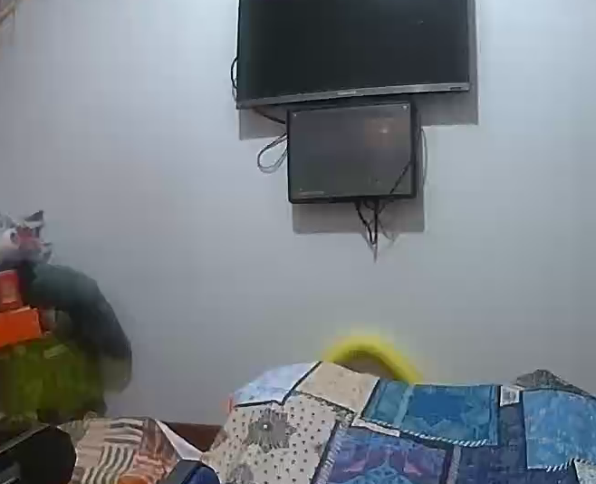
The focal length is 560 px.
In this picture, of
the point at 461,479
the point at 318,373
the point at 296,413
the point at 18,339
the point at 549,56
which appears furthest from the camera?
the point at 18,339

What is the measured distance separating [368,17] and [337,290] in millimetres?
858

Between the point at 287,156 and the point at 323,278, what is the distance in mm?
403

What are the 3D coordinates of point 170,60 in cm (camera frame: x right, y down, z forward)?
(-48.2, -64.8, 191.6)

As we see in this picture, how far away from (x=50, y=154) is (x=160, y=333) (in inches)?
34.20

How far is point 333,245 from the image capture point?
177.0 cm

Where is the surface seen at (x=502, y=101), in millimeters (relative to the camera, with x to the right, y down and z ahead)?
(593, -435, 1575)

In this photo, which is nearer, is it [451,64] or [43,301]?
[451,64]

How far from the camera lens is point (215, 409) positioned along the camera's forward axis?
195.2 cm

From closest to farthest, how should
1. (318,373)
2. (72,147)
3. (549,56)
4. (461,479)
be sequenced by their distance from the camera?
(461,479) → (318,373) → (549,56) → (72,147)

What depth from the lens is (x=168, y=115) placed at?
1.928m

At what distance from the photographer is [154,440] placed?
4.161 feet

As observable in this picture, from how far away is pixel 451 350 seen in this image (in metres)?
1.681

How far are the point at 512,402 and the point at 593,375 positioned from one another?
0.798 metres

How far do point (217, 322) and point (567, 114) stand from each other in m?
1.322

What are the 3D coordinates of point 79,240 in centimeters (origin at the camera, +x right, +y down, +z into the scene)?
(-86.7, -2.6, 208.8)

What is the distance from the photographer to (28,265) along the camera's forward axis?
5.802ft

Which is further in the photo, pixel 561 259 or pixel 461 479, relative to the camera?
pixel 561 259

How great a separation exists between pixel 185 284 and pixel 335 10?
1029 mm

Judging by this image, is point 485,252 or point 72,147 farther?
point 72,147

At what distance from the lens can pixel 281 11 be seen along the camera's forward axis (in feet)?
5.563

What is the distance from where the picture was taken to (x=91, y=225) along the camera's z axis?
206.2cm

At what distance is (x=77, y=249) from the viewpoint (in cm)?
209.2
